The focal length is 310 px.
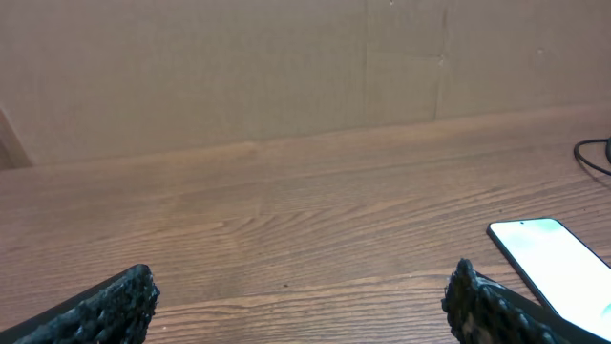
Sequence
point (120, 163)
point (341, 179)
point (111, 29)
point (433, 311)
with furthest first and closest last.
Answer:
point (120, 163)
point (111, 29)
point (341, 179)
point (433, 311)

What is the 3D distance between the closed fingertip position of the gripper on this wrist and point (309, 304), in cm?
20.7

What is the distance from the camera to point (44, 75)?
0.539m

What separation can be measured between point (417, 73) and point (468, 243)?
1.224 ft

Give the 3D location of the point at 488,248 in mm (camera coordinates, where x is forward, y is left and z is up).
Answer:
(321, -190, -80)

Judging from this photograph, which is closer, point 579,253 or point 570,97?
point 579,253

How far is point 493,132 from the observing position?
1.829ft

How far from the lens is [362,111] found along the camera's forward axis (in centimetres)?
61.6

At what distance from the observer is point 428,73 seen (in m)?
0.591

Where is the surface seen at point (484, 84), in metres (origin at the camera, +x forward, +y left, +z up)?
(0.610, -0.353, 0.174)

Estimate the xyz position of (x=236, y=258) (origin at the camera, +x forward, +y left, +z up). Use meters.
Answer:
(0.343, 0.077, -0.095)

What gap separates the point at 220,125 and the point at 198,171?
0.393 feet

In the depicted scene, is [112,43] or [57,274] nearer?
[57,274]

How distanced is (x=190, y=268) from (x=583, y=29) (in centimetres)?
78.2

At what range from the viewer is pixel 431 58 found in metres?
0.580

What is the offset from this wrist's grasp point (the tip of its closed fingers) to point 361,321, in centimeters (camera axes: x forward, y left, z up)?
(16.9, -4.8, -9.3)

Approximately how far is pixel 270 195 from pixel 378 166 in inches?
6.90

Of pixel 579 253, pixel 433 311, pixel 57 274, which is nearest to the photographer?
pixel 433 311

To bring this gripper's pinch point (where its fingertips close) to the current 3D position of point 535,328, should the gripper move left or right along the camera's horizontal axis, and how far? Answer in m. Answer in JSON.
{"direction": "right", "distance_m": 0.047}

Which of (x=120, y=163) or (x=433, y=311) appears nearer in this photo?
(x=433, y=311)

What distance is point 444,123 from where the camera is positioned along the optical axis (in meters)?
0.611

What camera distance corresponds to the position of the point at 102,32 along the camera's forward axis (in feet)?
1.692

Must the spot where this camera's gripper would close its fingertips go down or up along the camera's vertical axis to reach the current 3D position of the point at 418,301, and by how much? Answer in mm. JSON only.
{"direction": "down", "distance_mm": 81}

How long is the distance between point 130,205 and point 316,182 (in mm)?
277

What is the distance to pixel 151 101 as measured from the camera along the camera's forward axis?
574mm

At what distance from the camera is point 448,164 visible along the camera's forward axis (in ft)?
1.552

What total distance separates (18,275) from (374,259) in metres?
0.402
